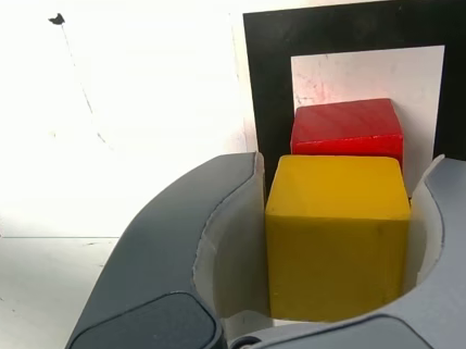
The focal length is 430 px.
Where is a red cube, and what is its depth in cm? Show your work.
Position in the image: (349, 129)
Edges: (294, 119), (403, 135)
Size in pixels = √((403 - 294)² + (135 - 119)²) = 110 px
Actual size ≈ 4.4 cm
Depth = focal length · actual size / size in pixels = 430 · 4.4 / 110 = 17.2 cm
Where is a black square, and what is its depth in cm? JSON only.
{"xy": [374, 24], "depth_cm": 16.6}
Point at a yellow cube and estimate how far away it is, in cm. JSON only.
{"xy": [340, 234], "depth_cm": 11.9}
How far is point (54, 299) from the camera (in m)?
0.27
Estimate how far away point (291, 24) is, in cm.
16.9
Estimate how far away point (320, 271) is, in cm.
12.4
